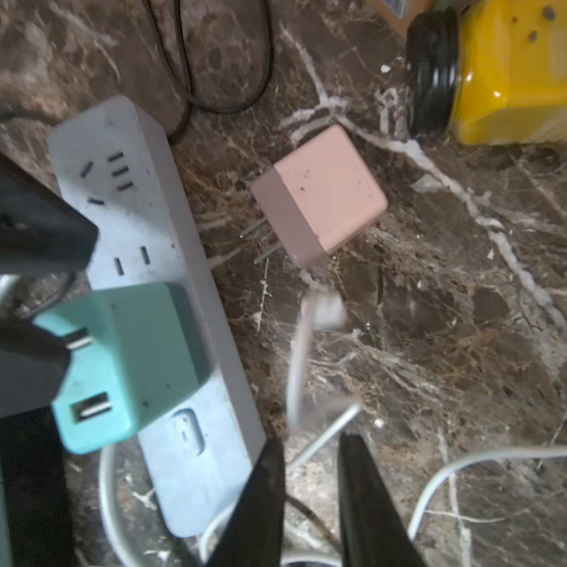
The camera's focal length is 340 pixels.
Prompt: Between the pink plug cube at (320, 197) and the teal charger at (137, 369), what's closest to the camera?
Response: the teal charger

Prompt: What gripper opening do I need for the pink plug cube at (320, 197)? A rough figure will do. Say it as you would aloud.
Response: four centimetres

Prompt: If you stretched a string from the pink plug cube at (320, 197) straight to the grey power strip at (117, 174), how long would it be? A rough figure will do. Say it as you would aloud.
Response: nine centimetres

